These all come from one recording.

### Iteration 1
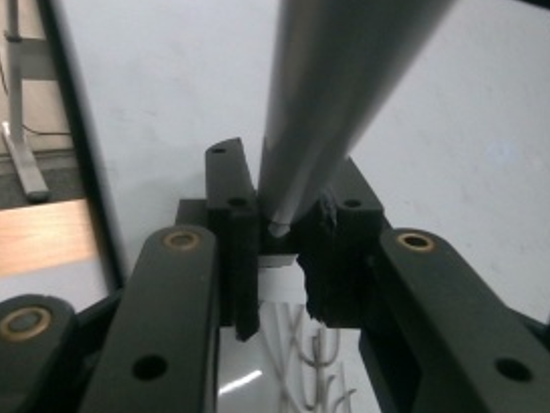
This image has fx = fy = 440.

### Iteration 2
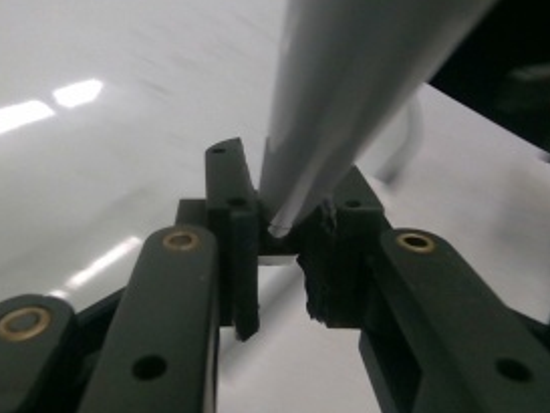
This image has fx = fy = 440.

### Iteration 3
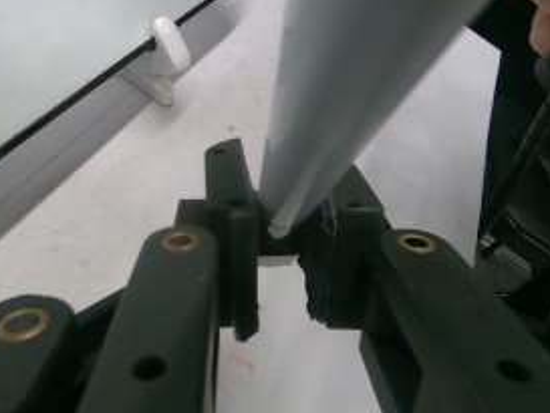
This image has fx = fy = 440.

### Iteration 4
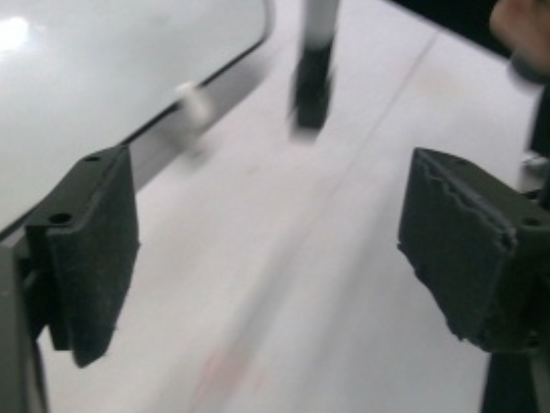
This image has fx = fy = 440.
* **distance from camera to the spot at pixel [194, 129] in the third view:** 21 centimeters
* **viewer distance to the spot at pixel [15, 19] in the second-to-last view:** 13 centimeters
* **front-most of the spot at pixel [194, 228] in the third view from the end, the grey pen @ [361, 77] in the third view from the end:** the grey pen @ [361, 77] in the third view from the end
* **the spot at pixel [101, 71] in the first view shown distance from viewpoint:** 11 centimeters
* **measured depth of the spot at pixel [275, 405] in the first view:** 11 centimeters
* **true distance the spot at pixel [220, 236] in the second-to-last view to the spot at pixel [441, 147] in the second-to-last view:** 26 centimeters
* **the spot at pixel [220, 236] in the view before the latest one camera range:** 9 centimeters
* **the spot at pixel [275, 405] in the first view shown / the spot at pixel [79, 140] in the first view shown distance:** 8 centimeters
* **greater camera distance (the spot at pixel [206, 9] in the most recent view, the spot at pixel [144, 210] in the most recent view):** the spot at pixel [206, 9] in the most recent view
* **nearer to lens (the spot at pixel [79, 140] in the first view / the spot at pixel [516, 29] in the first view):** the spot at pixel [79, 140] in the first view
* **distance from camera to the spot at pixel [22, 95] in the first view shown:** 160 centimeters
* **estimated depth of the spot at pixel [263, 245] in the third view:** 10 centimeters
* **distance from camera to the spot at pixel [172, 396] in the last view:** 16 centimeters
